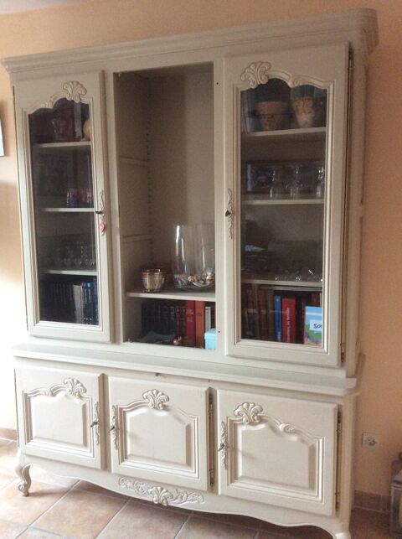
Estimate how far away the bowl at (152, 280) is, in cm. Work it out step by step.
Endpoints: (153, 269), (153, 292)
Physical span ≈ 11.3 cm
Apparent span = 292 - 269 = 23 px
Focal length ≈ 500 px
Distance = focal length × physical span / apparent span = 500 × 11.3 / 23 = 245.7 cm
